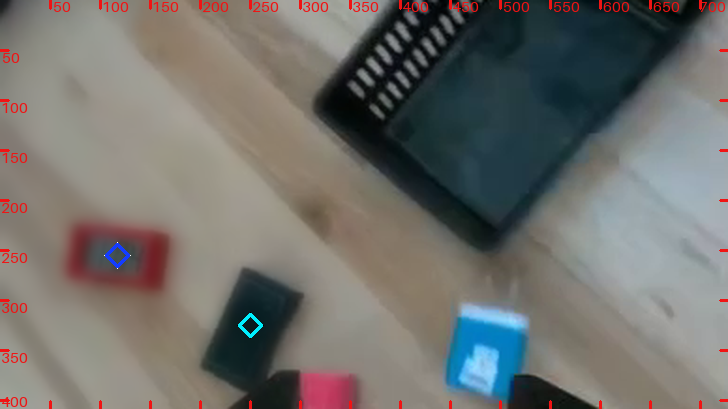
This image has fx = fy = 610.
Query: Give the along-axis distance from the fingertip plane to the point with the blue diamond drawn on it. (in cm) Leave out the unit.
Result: 25.8
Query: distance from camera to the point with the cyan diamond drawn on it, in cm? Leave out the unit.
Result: 33.2
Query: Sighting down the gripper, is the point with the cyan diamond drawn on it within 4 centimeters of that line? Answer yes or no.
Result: no
